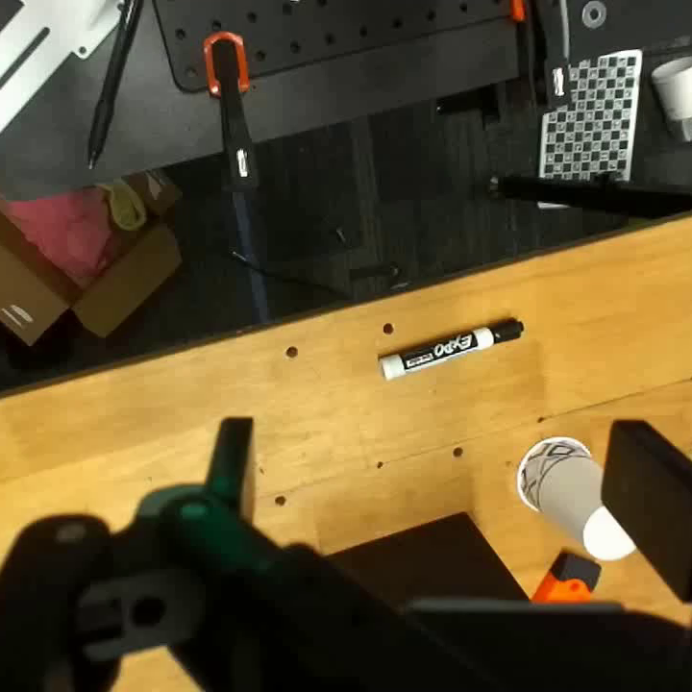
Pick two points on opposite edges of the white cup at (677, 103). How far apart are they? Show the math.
Physical size ≈ 15.0 cm
Opposite edges: (677, 60), (677, 135)
Size in pixels = 135 - 60 = 75 px
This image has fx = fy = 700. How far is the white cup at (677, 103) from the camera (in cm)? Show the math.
Distance = focal length × physical size / size in pixels = 700 × 15.0 / 75 = 140.0 cm
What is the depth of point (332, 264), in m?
1.498
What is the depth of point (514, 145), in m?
1.483
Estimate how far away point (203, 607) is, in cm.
11.5
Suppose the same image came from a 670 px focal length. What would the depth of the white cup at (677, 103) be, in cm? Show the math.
Distance = focal length × physical size / size in pixels = 670 × 15.0 / 75 = 134.0 cm
